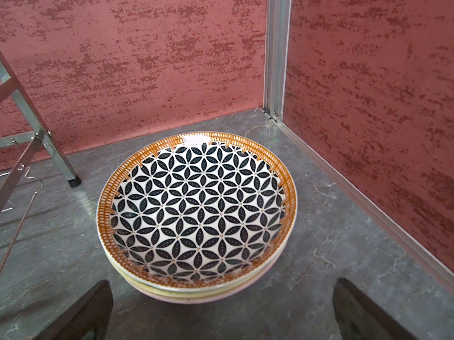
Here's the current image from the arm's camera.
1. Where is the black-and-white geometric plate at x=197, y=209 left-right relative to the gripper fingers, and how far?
That's 22 millimetres left.
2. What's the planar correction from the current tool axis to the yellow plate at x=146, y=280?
Aligning the claw with the yellow plate at x=146, y=280 in gripper coordinates takes 52 millimetres left and 59 millimetres down.
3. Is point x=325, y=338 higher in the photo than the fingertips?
No.
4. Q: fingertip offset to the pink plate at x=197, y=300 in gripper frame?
I'd say 15 millimetres left, 77 millimetres down and 49 millimetres forward.
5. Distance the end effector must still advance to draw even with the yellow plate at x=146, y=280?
52 millimetres forward.
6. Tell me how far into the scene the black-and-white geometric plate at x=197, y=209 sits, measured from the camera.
257 millimetres from the camera.
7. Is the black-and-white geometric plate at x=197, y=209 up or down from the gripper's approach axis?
In the gripper's frame, pointing straight at the black-and-white geometric plate at x=197, y=209 requires the gripper to move down.
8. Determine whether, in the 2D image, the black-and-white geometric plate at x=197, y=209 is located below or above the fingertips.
The black-and-white geometric plate at x=197, y=209 appears above the fingertips in the 2D image.
